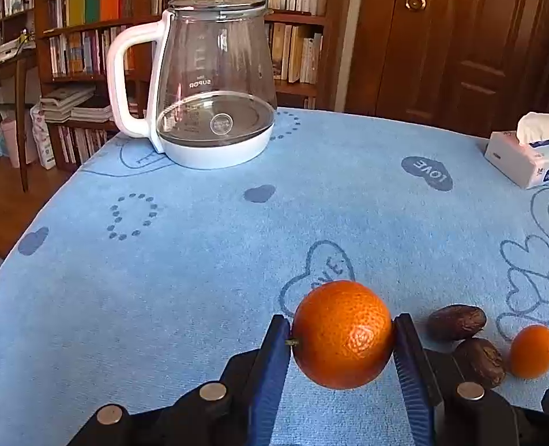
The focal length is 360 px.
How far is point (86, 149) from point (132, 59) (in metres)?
0.677

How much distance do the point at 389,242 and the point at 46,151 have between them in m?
2.212

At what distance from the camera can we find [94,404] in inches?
7.38

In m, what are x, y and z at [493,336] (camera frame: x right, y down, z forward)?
(0.168, 0.090, 0.229)

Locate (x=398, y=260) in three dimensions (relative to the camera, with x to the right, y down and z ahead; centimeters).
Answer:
(10.7, 3.2, 29.4)

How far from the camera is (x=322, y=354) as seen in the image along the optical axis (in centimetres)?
10.5

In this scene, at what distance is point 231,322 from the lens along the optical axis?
0.804ft

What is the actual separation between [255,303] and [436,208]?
0.732 feet

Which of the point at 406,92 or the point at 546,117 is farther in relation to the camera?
the point at 406,92

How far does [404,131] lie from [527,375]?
39.9cm

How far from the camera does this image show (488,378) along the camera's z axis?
7.05 inches

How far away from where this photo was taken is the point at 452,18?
1.039 m

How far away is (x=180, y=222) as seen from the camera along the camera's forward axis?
0.322m

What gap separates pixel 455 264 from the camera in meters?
0.290

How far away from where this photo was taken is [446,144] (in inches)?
18.74

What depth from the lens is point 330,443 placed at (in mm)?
177

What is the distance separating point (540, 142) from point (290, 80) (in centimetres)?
97.7

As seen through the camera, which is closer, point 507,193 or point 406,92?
point 507,193

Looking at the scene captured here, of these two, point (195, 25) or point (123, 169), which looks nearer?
point (195, 25)

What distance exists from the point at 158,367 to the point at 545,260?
1.215ft

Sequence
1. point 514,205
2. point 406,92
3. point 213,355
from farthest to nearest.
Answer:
point 406,92 > point 514,205 > point 213,355

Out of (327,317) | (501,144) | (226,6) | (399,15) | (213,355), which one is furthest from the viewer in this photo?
(399,15)

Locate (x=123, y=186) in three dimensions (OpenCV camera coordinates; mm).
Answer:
(-165, -39, 359)
